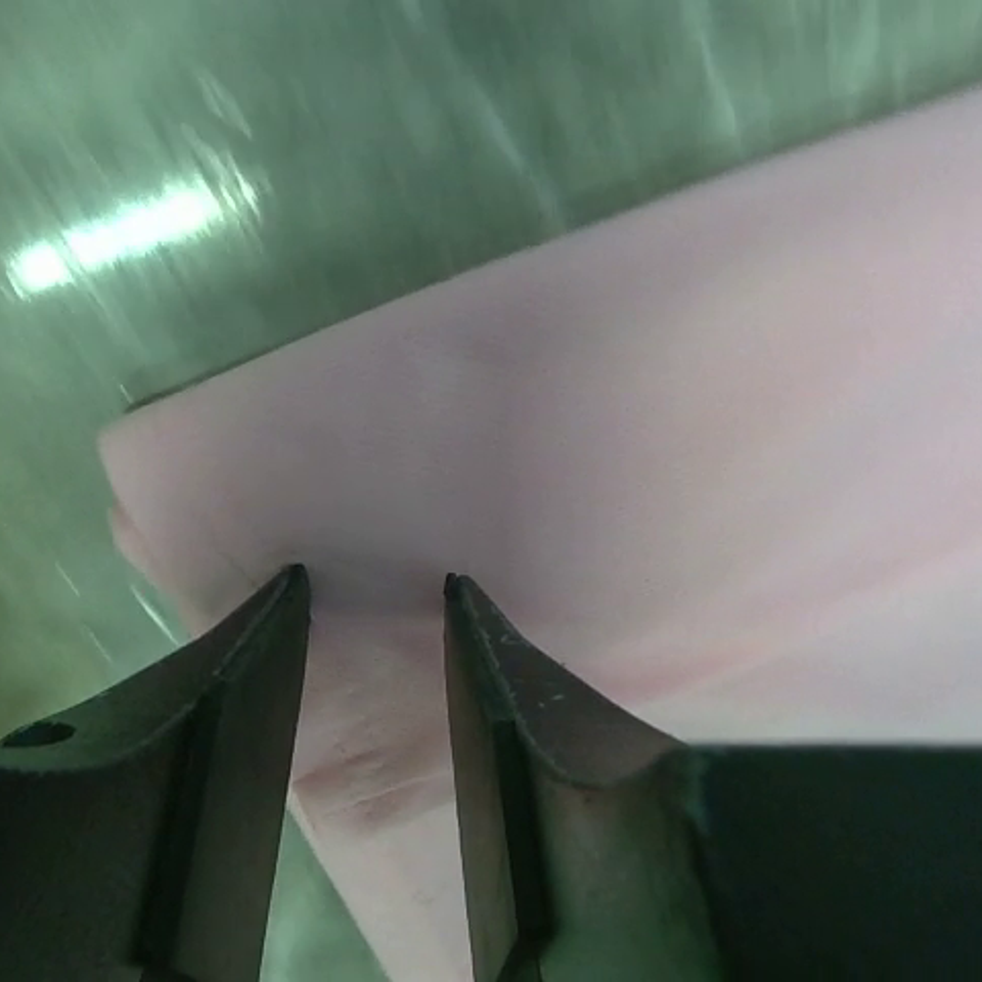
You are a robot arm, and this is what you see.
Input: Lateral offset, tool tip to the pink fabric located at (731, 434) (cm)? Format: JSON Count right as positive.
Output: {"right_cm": 6.6}
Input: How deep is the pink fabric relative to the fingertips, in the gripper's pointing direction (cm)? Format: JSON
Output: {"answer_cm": 2.2}
